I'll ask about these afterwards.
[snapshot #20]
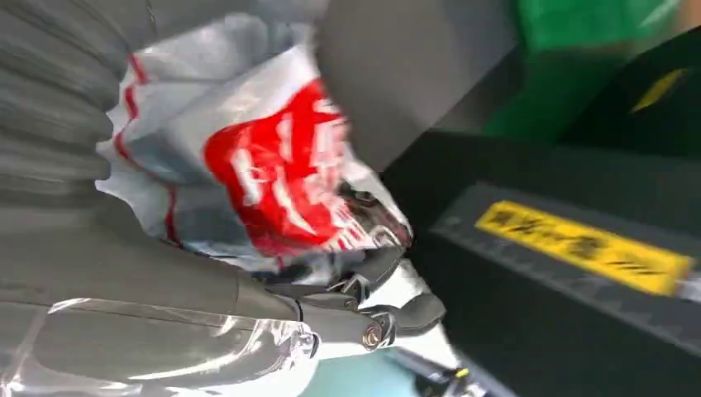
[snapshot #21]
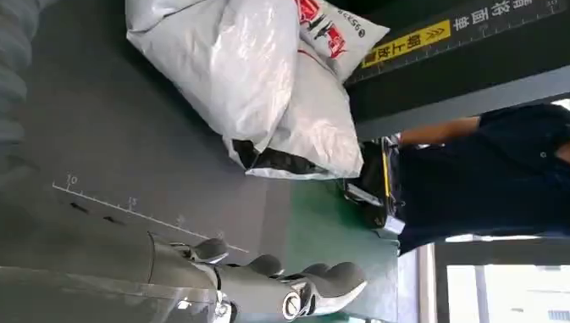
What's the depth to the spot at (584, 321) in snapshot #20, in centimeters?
Maybe 15.6 cm.
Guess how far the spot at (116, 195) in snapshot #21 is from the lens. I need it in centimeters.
It's roughly 28.0 cm from the lens.
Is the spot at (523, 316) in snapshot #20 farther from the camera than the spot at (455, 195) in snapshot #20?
No.
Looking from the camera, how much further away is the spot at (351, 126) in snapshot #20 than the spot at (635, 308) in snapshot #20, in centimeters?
Around 16.2 cm, I think.
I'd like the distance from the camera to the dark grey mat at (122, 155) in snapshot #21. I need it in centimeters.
29.0 cm or so.
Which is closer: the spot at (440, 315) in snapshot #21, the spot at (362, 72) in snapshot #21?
The spot at (362, 72) in snapshot #21 is closer.
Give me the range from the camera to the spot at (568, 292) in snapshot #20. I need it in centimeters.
Roughly 16.9 cm.
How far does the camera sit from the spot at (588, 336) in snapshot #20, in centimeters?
About 15.1 cm from the camera.
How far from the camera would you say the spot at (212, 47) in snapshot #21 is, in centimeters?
I'd say 26.6 cm.
